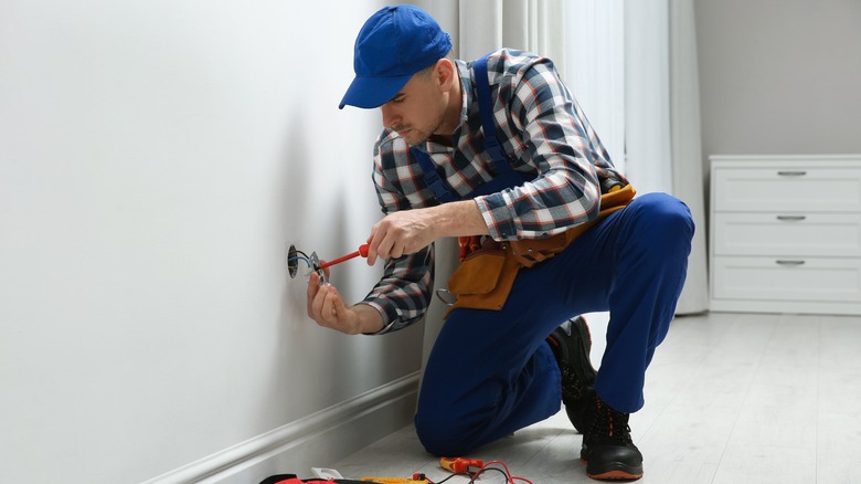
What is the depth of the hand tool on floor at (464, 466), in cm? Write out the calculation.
Edge pixels: (438, 463), (483, 466)
True size ≈ 7.6 cm
Size in the image = √((483 − 438)² + (466 − 463)²) = 45 px
Focal length ≈ 960 px
Depth = focal length × true size ÷ size in the image = 960 × 7.6 ÷ 45 = 162.1 cm
